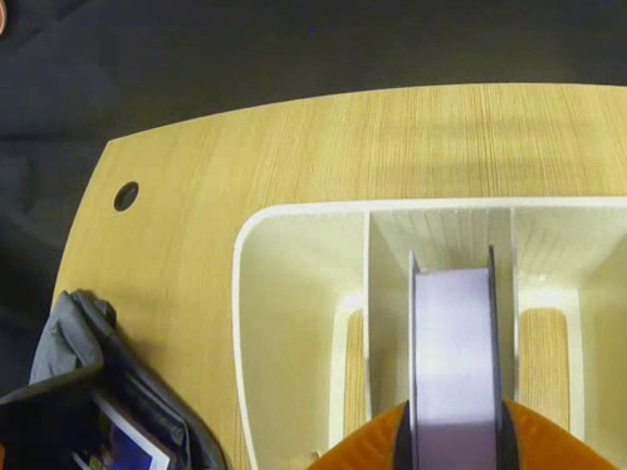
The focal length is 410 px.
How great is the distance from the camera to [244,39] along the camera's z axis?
43.0cm

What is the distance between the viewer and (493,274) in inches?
5.45

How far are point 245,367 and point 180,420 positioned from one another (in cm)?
24.7

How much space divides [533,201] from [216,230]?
16.20 inches

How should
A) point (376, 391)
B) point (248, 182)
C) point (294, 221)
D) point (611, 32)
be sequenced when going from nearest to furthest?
point (376, 391)
point (294, 221)
point (611, 32)
point (248, 182)

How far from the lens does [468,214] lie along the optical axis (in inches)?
8.36

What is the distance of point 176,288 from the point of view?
0.513m

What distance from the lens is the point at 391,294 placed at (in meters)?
0.262

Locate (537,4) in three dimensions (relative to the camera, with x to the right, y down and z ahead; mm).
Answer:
(196, -268, 295)

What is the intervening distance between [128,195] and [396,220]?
0.559m

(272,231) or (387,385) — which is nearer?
(387,385)

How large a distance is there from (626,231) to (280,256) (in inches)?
9.28

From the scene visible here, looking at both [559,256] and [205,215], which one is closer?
[559,256]

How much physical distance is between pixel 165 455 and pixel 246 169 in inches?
16.53

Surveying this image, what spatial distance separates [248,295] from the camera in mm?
267

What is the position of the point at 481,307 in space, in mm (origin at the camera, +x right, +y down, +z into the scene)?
(60, 30, 134)

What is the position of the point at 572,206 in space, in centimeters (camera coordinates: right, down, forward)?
(13.7, -1.9, 18.4)

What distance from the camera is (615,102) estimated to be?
0.379m

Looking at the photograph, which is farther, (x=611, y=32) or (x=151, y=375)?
(x=151, y=375)

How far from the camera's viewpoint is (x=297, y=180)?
19.81 inches

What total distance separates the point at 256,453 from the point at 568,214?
0.885ft

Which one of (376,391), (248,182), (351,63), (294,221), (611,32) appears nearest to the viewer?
(376,391)

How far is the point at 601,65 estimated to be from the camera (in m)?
0.357
